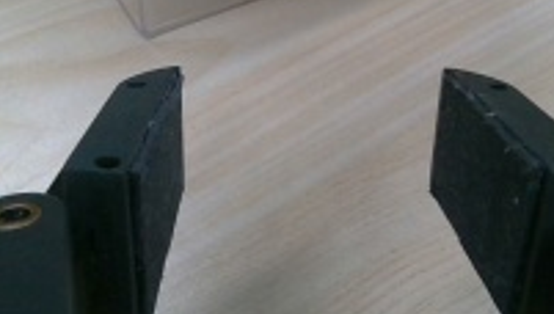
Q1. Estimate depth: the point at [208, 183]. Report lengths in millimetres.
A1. It's roughly 149mm from the lens.

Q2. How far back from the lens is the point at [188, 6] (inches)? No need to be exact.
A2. Estimated at 7in.

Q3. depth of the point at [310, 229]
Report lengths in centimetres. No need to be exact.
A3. Depth: 15cm.

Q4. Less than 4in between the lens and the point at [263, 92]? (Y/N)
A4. N

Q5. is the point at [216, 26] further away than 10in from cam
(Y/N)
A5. N

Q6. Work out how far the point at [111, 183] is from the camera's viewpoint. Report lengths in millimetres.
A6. About 75mm.

